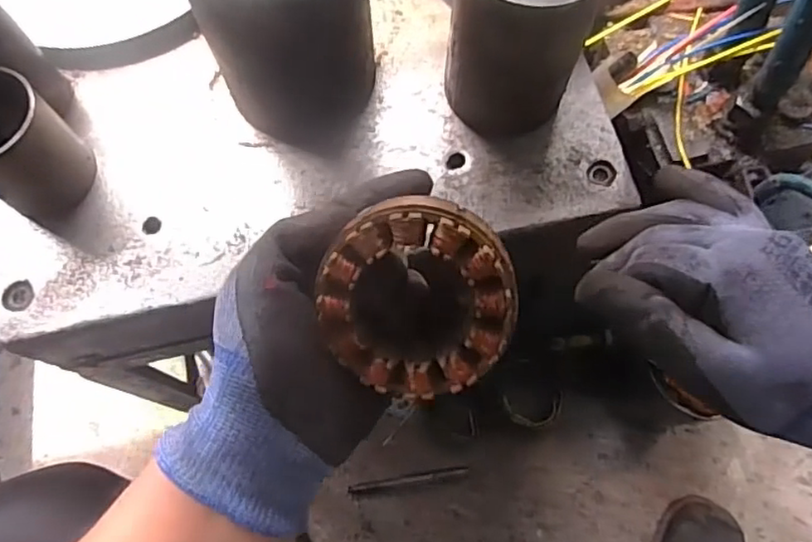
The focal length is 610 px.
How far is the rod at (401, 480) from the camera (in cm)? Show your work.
Edge pixels: (348, 494), (468, 471)
True size ≈ 15.5 cm
Size in the image = sqrt((468 - 348)^2 + (494 - 471)^2) = 122 px
Depth = focal length * true size / size in the image = 610 * 15.5 / 122 = 77.5 cm
